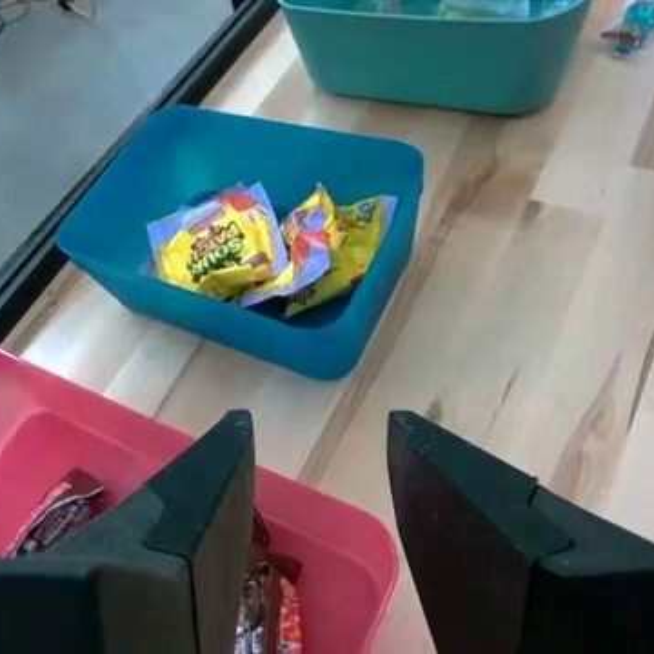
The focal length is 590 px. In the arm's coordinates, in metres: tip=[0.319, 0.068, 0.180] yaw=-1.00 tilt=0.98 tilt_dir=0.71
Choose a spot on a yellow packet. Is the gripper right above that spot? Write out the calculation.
Yellow packet: at (362, 218)
Where the gripper would land: (380, 613)
Gap right in the image ≈ 0.014 m (measured in the arm's xy plane; from this camera angle, the point appears left of the landing spot)
Gap up in the image ≈ 0.206 m
Image right, in the arm's axes = (cos(yaw), sin(yaw)) = (cos(-1.00), sin(-1.00)) = (0.540, -0.841)
Image up, in the arm's axes = (-sin(yaw), cos(yaw)) = (0.841, 0.540)
Move = gap right × image right + gap up × image up = 0.014 × (0.540, -0.841) + 0.206 × (0.841, 0.540) = (0.181, 0.099) m
Target = tip + move = (0.319, 0.068) + (0.181, 0.099) = (0.500, 0.167) m
Distance to move = √(0.181² + 0.099²) = 0.206 m
Lined up (within 0.02 m)? 0.206 ≥ 0.02, so no
